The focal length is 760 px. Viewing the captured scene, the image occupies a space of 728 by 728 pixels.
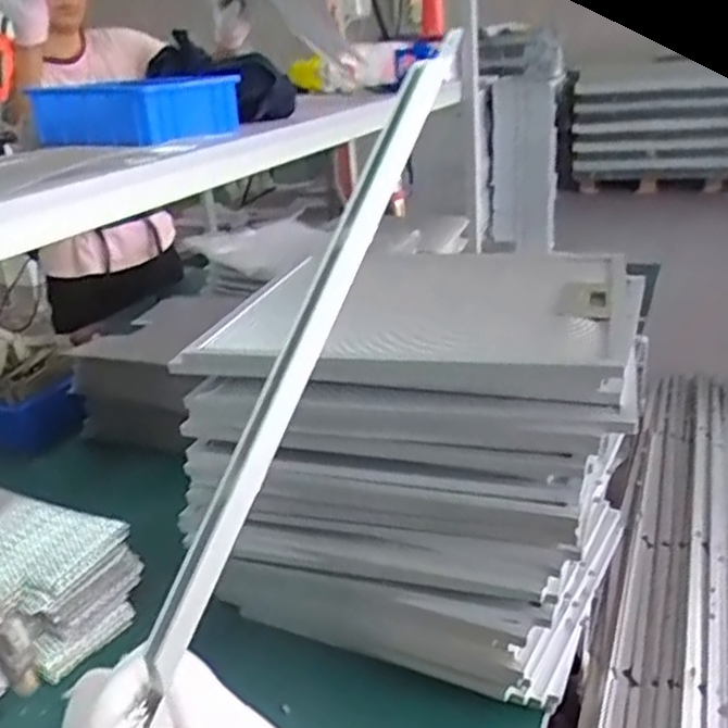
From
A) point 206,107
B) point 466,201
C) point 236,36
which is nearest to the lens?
point 206,107

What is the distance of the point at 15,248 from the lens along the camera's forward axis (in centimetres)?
172.9

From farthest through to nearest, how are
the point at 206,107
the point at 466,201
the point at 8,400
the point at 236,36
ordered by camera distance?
the point at 466,201 → the point at 236,36 → the point at 8,400 → the point at 206,107

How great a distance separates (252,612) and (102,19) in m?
1.36

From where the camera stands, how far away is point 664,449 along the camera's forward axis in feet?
4.52

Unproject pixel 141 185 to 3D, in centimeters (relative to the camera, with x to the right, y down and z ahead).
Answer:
(-45.7, -36.8, 157.0)

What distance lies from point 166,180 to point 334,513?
1094 millimetres

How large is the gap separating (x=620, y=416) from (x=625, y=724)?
537 mm

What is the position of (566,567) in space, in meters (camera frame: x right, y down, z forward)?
(0.155, 0.156, 0.584)

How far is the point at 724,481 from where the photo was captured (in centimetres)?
126.1

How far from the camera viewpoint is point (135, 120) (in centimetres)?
91.4

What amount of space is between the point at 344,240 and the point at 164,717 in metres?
0.19

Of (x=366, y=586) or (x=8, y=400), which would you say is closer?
(x=366, y=586)

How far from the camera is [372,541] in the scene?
63.6 centimetres

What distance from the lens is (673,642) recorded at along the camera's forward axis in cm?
91.6

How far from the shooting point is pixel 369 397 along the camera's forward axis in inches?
23.61

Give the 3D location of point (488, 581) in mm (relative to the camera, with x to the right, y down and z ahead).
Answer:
(98, 172, 603)

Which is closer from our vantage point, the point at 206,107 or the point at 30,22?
the point at 206,107

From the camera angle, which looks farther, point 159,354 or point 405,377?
point 159,354

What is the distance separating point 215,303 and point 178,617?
1.09 meters

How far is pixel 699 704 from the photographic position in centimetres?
86.8

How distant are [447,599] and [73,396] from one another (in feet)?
2.46

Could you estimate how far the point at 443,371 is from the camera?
1.845 ft
